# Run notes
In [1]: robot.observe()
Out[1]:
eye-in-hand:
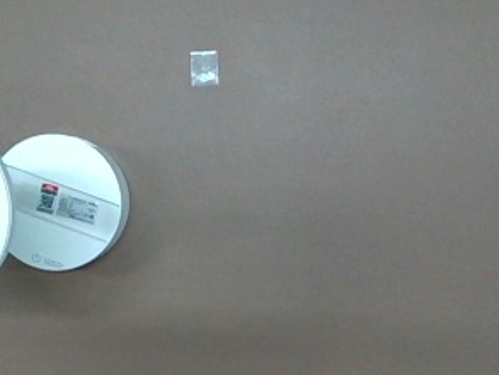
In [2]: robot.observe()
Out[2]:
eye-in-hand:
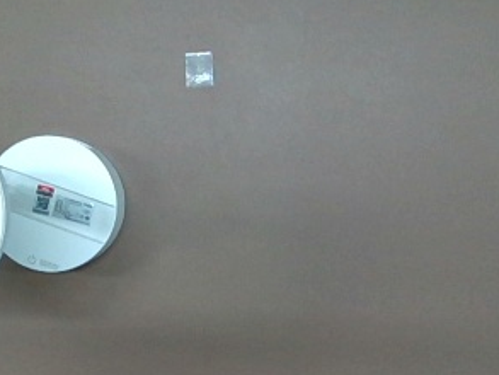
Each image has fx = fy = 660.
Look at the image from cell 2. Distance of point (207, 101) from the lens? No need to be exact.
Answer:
59 centimetres
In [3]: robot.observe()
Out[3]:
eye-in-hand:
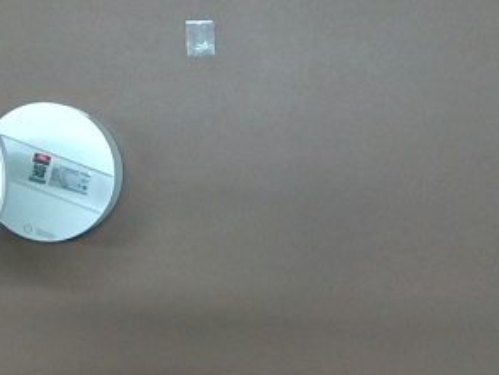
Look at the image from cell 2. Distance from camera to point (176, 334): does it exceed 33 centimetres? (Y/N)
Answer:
Y
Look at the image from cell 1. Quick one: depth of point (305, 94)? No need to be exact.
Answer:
59 centimetres
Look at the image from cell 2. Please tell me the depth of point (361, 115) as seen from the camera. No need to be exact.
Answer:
59 centimetres
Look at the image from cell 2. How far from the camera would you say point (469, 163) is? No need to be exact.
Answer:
59 centimetres
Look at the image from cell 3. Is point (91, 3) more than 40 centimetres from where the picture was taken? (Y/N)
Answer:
Y
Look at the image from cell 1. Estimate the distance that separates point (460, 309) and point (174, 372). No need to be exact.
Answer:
27 centimetres
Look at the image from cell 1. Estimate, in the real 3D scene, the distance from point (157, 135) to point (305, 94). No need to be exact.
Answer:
14 centimetres
